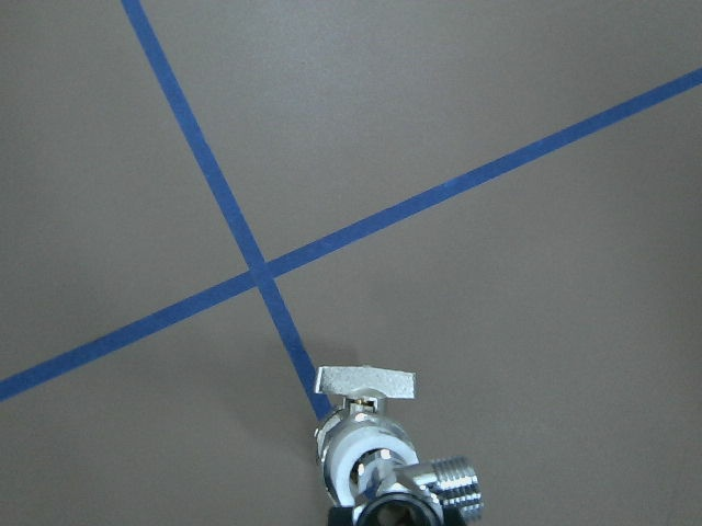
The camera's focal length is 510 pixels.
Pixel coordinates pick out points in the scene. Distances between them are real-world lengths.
Between the spot at pixel x=214, y=37 and the spot at pixel x=419, y=499, how far is it? Reply in plain English.
Around 0.277 m, point to point.
Please report the distance between the lens and the spot at pixel x=79, y=498. Reply in plain English.
That's 0.263 m.
Please tell me the depth of the spot at pixel x=667, y=216 as seen from the camera. Reply in plain English.
Close to 0.325 m.
how far apart the spot at pixel x=667, y=216 and the spot at pixel x=257, y=510
Reply in plain English.
Straight line: 0.306 m.
how far between the spot at pixel x=613, y=214 and the spot at pixel x=331, y=307
Reply in plain English.
About 0.188 m.
